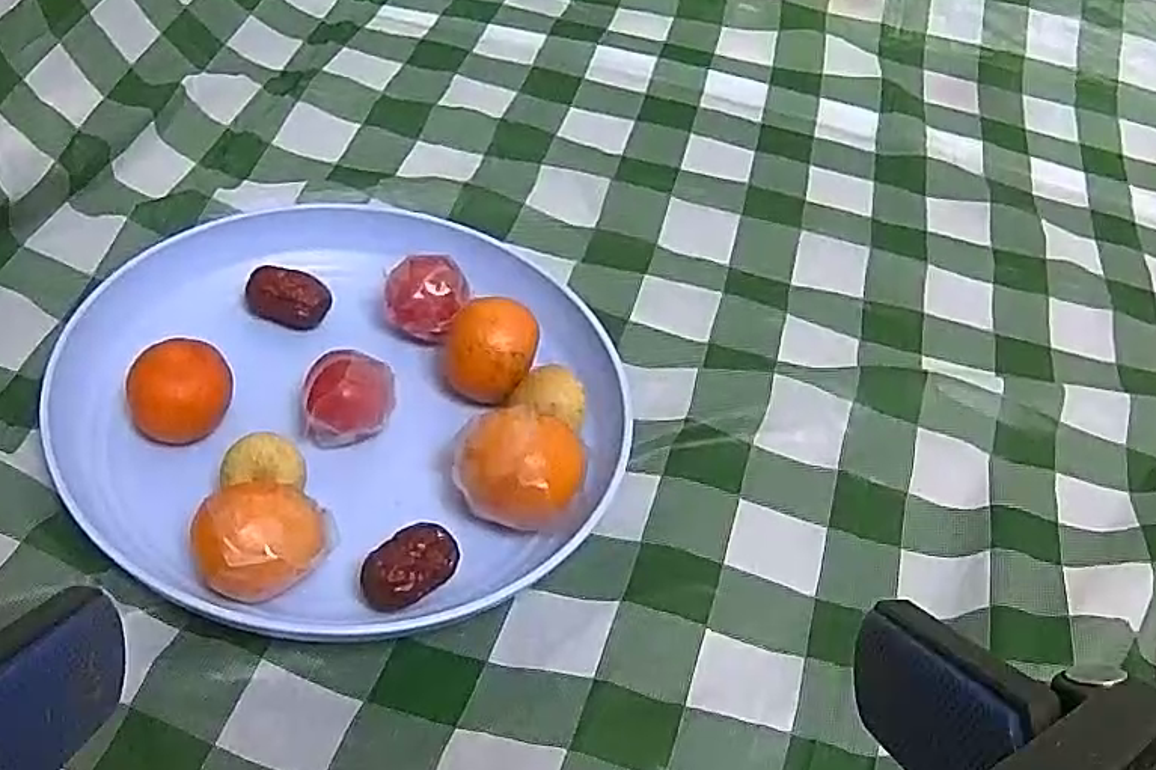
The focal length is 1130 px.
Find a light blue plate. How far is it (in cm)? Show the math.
Location: (127, 488)
Opposite edges: (39, 421), (630, 421)
Apparent span = 630 - 39 = 591 px
Real span: about 20.0 cm
Distance from the camera = focal length * real span / apparent span = 1130 * 20.0 / 591 = 38.2 cm
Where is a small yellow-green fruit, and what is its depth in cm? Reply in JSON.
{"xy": [261, 455], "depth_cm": 35.3}
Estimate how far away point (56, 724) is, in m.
0.111
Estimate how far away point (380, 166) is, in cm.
52.3
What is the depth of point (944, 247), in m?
0.508
